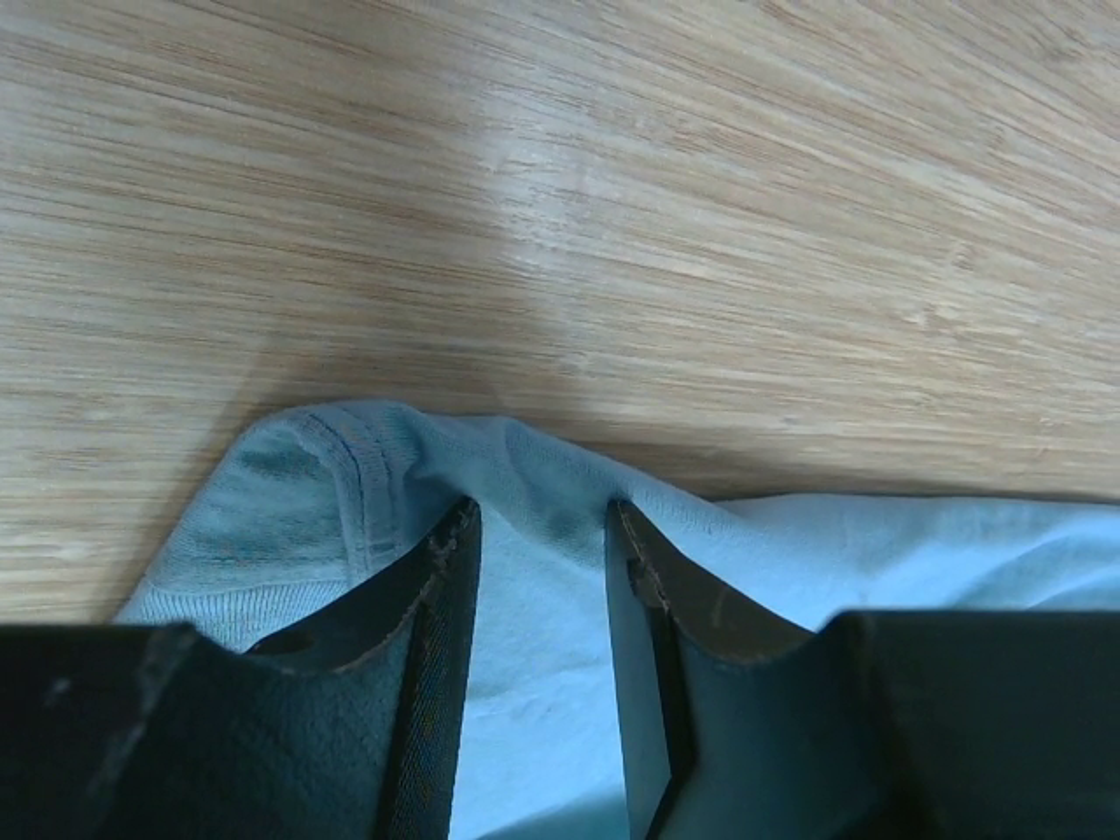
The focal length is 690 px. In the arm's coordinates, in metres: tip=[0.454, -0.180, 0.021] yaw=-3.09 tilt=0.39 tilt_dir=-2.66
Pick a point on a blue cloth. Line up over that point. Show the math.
Blue cloth: pixel (324, 490)
Going straight down, the gripper lands at: (540, 496)
Offset right in the image ≈ -0.043 m
Offset up in the image ≈ 0.015 m
Image right, in the arm's axes = (cos(yaw), sin(yaw)) = (cos(-3.09), sin(-3.09)) = (-0.999, -0.052)
Image up, in the arm's axes = (-sin(yaw), cos(yaw)) = (0.052, -0.999)
Move = offset right × image right + offset up × image up = -0.043 × (-0.999, -0.052) + 0.015 × (0.052, -0.999) = (0.044, -0.013) m
New position = tip + move = (0.454, -0.180) + (0.044, -0.013) = (0.498, -0.193) m
Length of the move = √(0.044² + (-0.013)²) = 0.046 m
Lined up to begin with (within 0.02 m)? 0.046 ≥ 0.02, so no
